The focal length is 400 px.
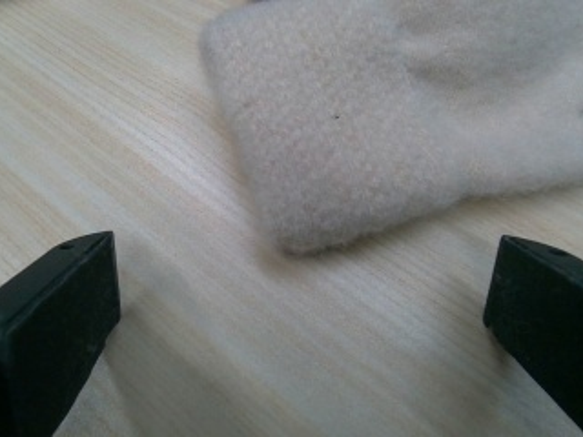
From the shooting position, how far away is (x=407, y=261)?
0.357ft

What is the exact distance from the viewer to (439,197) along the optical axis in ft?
0.340

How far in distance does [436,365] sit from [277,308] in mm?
40

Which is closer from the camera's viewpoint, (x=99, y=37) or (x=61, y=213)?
(x=61, y=213)

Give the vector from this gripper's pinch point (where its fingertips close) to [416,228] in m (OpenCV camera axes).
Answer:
(0.035, -0.006, 0.001)

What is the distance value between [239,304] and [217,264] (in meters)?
0.012

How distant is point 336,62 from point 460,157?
4.2 cm

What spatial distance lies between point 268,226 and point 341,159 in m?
0.025

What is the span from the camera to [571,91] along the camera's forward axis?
12.2 cm

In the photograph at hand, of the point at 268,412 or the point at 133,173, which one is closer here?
the point at 268,412

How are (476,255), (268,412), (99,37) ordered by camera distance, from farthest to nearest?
(99,37) > (476,255) > (268,412)

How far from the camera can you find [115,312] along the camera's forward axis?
90mm

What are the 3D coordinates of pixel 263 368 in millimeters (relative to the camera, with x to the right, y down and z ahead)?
(-7, 36, 93)

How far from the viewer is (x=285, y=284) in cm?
10.3

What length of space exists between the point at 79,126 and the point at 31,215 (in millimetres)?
33

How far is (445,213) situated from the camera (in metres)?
0.116

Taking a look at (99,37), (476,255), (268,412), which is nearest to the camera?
(268,412)

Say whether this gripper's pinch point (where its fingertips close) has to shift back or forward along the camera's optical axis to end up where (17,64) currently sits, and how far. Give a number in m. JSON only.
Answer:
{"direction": "forward", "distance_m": 0.020}

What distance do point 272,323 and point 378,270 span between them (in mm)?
31

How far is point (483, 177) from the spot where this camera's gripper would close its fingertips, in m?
0.056

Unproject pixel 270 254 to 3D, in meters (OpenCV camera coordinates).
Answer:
(-0.006, 0.010, 0.107)

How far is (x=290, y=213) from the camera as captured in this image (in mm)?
99

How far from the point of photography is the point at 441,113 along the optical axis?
4.48 inches

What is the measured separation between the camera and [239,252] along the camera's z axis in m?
0.107

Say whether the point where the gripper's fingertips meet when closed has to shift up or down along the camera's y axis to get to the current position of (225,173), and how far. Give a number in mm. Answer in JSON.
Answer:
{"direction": "up", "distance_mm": 22}

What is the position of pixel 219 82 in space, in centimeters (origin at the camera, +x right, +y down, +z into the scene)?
(-1.9, -3.6, 10.5)

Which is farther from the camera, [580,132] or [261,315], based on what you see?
[580,132]
